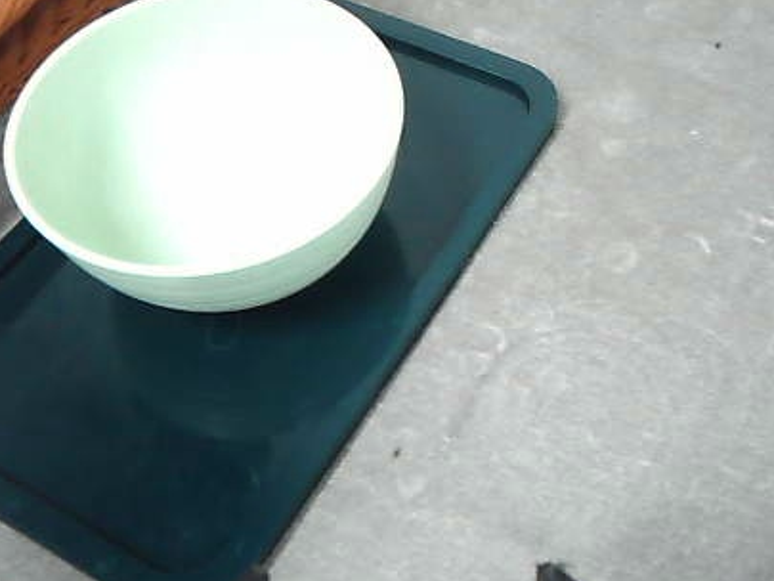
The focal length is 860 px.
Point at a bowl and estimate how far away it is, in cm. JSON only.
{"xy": [201, 146], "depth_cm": 34.1}
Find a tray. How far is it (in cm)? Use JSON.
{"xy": [155, 442], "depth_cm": 30.1}
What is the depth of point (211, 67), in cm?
33.2
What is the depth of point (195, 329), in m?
0.323
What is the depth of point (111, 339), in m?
0.323
